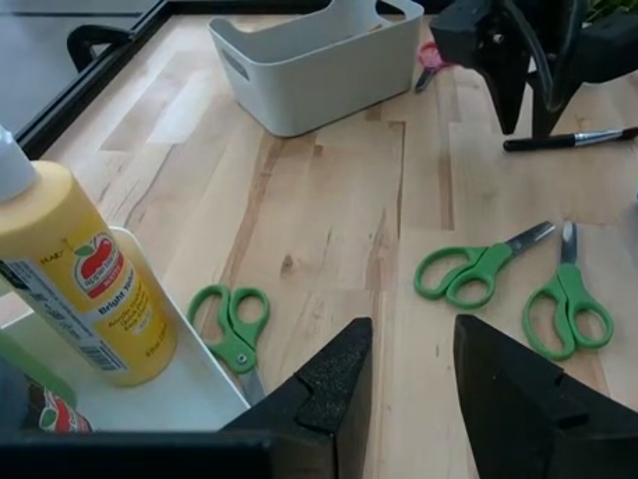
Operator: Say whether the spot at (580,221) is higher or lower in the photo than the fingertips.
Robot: Higher
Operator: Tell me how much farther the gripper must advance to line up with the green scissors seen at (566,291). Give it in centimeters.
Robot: 18.9 cm
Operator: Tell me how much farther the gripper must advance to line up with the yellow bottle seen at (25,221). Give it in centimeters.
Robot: 7.7 cm
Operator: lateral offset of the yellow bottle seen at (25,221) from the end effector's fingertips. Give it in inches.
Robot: 5.9 in to the left
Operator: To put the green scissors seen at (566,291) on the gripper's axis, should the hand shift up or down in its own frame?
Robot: Down
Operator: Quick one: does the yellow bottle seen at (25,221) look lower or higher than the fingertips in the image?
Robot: Higher
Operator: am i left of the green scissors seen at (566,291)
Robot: Yes
